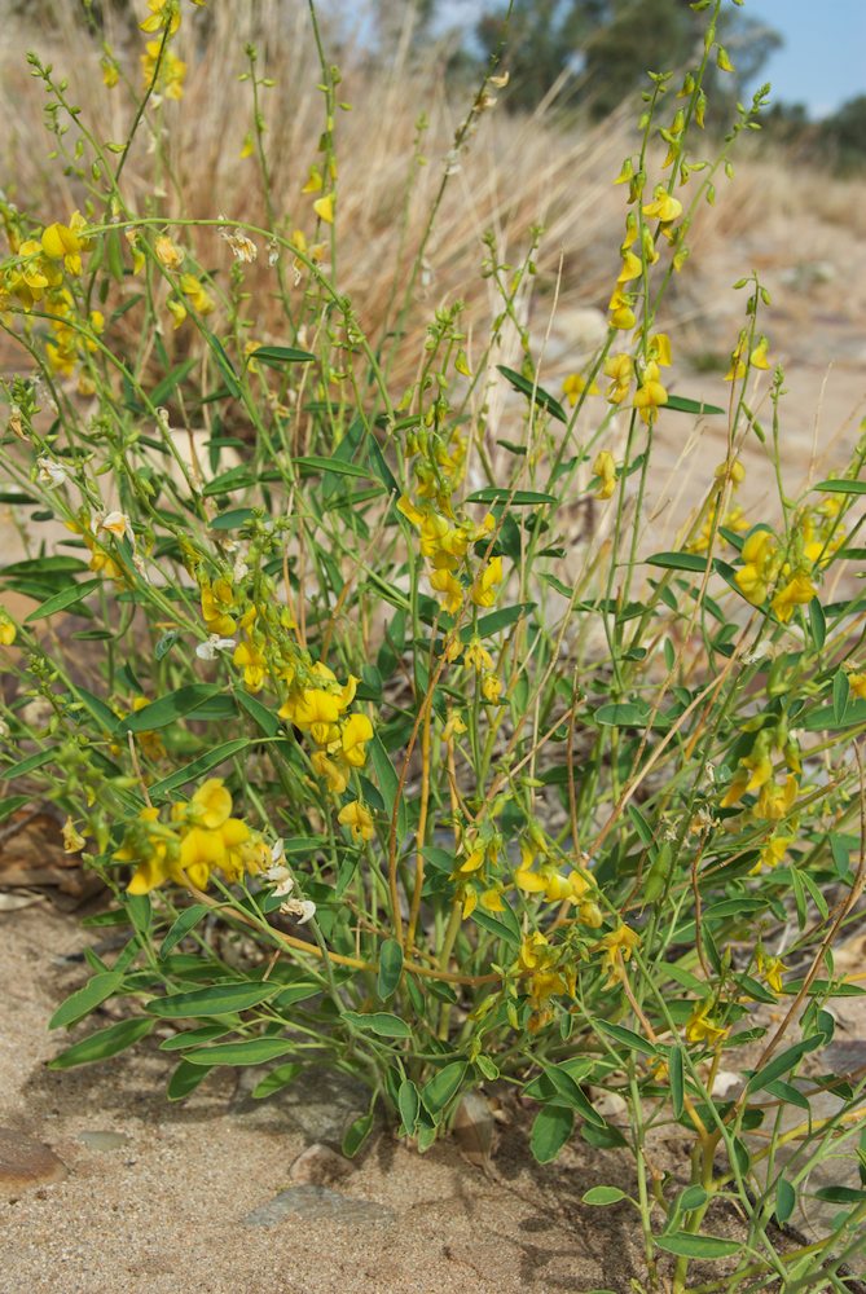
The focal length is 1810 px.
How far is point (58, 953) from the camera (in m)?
1.017
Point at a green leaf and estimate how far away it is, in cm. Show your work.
Position in the image: (212, 1000)
Edges: (146, 1011), (281, 986)
Size in pixels = √((281 − 146)² + (1011 − 986)²) = 137 px
Real size ≈ 5.9 cm
Distance from the camera = focal length × real size ÷ size in pixels = 1810 × 5.9 ÷ 137 = 77.9 cm
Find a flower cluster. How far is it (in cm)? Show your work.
Position in the image: (192, 843)
Edges: (114, 855), (258, 832)
Size in pixels = √((258 − 114)² + (855 − 832)²) = 146 px
Real size ≈ 5.0 cm
Distance from the camera = focal length × real size ÷ size in pixels = 1810 × 5.0 ÷ 146 = 62.0 cm
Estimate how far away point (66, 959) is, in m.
1.010
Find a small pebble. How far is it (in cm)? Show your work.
Position in the image: (317, 1207)
Edges: (247, 1214), (392, 1210)
Size in pixels = √((392 − 247)² + (1214 − 1210)²) = 145 px
Real size ≈ 6.7 cm
Distance from the camera = focal length × real size ÷ size in pixels = 1810 × 6.7 ÷ 145 = 83.6 cm
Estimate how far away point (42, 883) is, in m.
1.068
